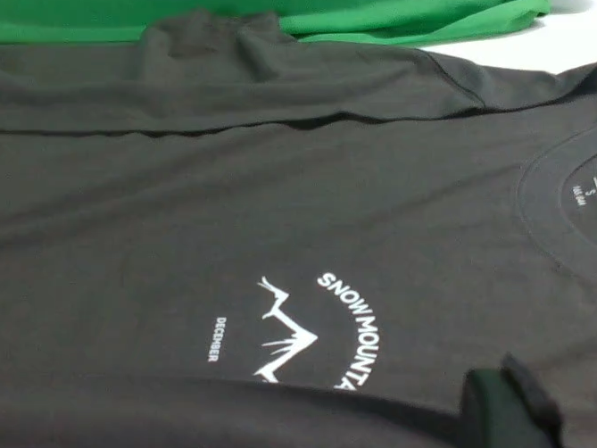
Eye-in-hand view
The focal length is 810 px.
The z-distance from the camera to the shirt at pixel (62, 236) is 17.4 in.
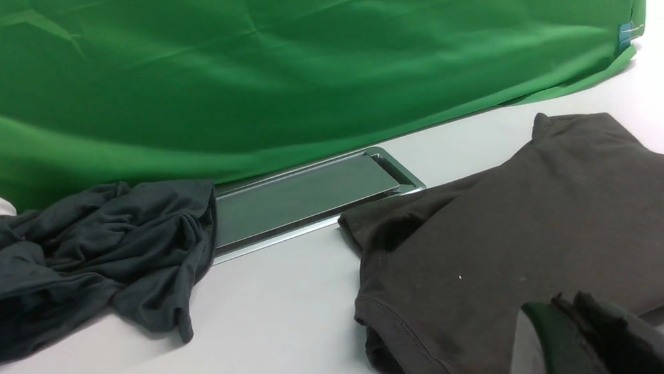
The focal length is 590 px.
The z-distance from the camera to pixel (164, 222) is 20.3 in.
